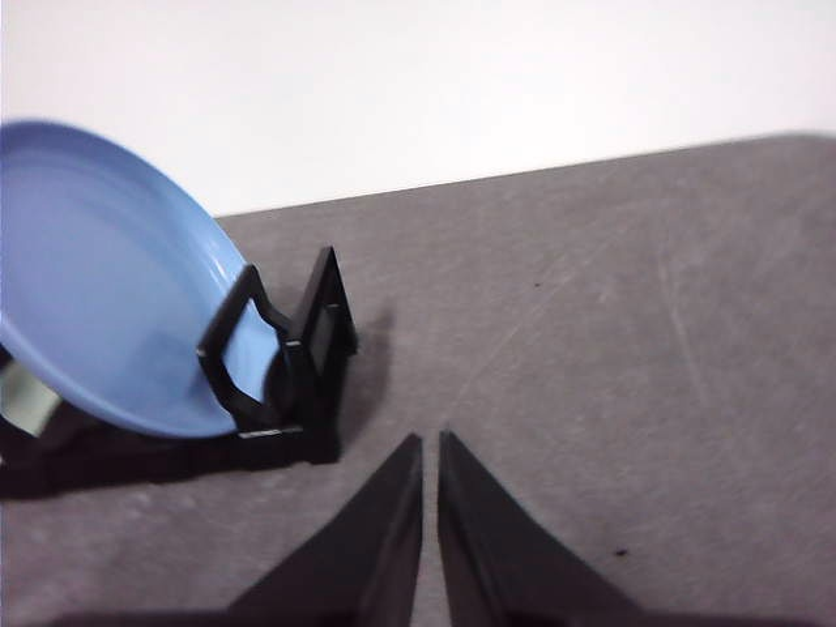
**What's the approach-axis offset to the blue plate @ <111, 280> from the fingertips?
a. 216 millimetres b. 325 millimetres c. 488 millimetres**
a

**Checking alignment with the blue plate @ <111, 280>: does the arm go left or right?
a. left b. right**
a

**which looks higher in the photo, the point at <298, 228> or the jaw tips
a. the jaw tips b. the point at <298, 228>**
b

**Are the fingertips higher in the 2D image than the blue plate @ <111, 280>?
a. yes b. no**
b

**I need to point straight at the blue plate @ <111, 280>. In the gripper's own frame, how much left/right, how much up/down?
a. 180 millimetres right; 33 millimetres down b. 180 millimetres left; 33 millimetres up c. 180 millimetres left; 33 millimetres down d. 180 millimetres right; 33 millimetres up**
c

